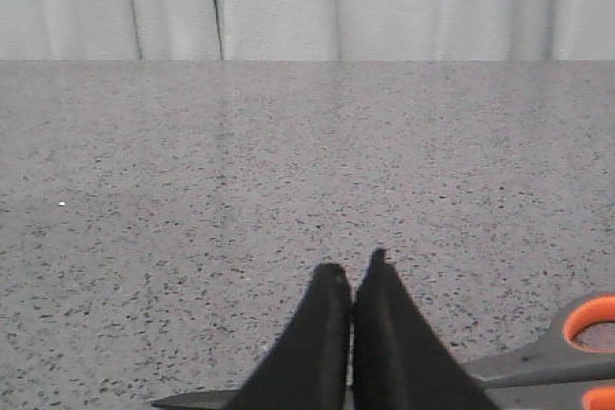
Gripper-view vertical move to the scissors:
down
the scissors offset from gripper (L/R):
6.9 centimeters right
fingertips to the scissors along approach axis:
8.0 centimeters
